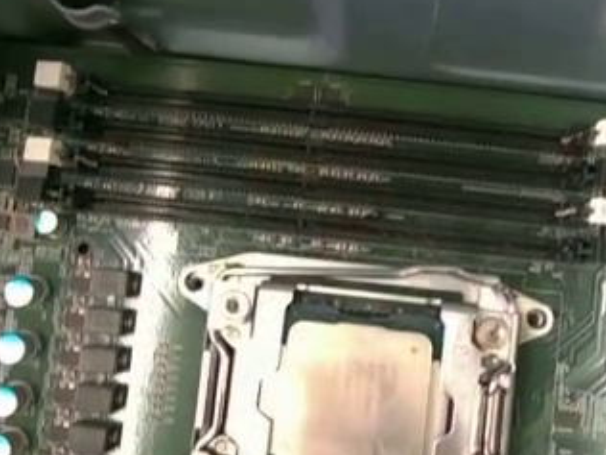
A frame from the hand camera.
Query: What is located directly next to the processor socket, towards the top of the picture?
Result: A row of long, dark memory slots is next to the socket.
Query: Tell me how far it is between the spot at (480, 33) and the cpu @ (353, 407). (Unit: meters)
Result: roughly 0.099 meters
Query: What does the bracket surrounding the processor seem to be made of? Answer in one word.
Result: Metal
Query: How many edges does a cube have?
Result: Twelve edges
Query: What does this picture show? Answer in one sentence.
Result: It shows a close view of a green computer circuit board with a processor in its socket, long memory slots and a column of small round components.
